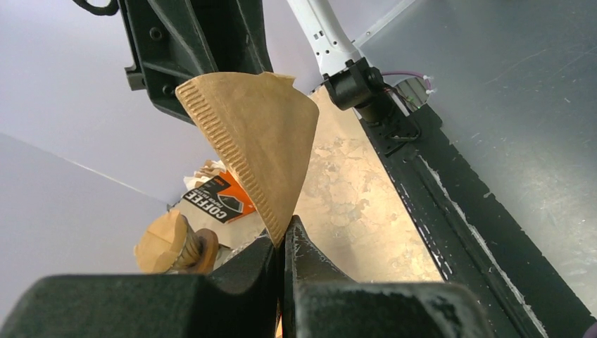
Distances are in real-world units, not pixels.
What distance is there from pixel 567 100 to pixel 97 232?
1.05 metres

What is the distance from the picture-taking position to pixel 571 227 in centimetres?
33.9

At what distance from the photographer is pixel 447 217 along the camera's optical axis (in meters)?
0.43

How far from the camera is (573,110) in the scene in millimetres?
392

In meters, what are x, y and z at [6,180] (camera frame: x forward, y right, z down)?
(0.728, -0.719, 0.021)

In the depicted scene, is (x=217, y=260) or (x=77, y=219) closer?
(x=217, y=260)

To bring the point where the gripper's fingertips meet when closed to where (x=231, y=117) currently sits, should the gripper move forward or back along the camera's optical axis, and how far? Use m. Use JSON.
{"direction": "back", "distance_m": 0.039}

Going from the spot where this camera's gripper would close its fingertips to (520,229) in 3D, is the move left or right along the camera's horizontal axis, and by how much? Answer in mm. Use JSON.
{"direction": "right", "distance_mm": 275}

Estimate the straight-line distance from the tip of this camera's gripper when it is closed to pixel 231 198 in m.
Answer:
0.57

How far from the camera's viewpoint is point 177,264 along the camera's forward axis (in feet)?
1.59

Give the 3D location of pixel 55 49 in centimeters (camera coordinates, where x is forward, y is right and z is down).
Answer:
(67.4, -55.6, -27.5)

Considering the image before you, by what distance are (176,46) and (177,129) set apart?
2.571ft

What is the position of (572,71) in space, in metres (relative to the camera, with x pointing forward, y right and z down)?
(0.415, 0.373, -0.139)

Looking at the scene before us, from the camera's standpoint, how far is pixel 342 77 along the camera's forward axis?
50.2 cm

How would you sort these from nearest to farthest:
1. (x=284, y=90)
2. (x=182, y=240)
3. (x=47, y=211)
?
(x=284, y=90) < (x=182, y=240) < (x=47, y=211)

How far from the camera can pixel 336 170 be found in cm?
62.4

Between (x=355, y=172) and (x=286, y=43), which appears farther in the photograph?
(x=286, y=43)

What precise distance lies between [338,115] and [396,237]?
1.098 ft

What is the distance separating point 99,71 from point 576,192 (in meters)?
0.93

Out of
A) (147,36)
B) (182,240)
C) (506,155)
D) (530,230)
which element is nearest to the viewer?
(147,36)

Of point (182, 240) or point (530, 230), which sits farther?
point (182, 240)

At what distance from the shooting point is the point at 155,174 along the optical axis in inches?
38.78

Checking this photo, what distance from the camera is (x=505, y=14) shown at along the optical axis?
0.53m

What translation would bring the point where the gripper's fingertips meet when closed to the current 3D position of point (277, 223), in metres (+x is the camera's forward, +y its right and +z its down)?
(-0.034, -0.002, -0.005)

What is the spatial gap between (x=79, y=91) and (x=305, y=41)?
581 mm

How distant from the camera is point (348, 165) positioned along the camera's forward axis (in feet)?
2.00

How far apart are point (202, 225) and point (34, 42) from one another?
565 millimetres
